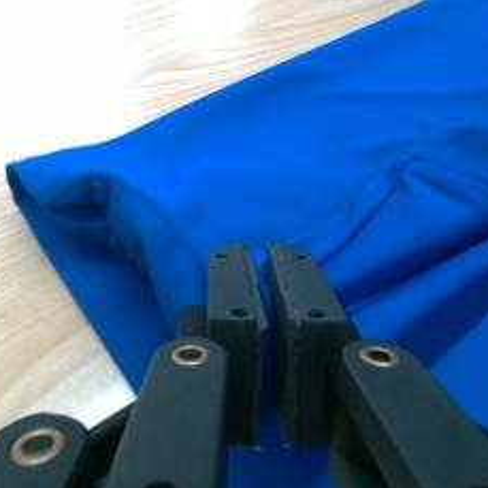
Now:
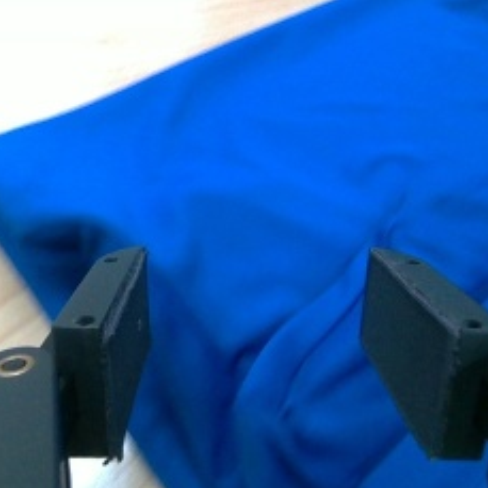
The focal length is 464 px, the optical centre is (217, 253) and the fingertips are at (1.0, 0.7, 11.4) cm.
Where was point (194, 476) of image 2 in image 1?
out of view
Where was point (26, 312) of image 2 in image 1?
[94, 345]
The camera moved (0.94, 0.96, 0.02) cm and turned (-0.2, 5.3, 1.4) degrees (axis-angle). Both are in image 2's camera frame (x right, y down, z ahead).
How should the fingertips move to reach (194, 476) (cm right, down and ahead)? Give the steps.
In image 1: out of view, so can't triangulate
Depth ≈ 10.5 cm
Right of the camera = (x - centre x) · depth / focal length = (194 - 217) · 10.5 / 464 = -0.5 cm
Down from the camera = (y - centre y) · depth / focal length = (476 - 253) · 10.5 / 464 = 5.0 cm
Offset = (right, down, depth) - fingertips = (-0.5, 5.0, 10.5) - (1.0, 0.7, 11.4) = (-1.5, 4.3, -0.9) cm
Is that point where the fingertips would close? no
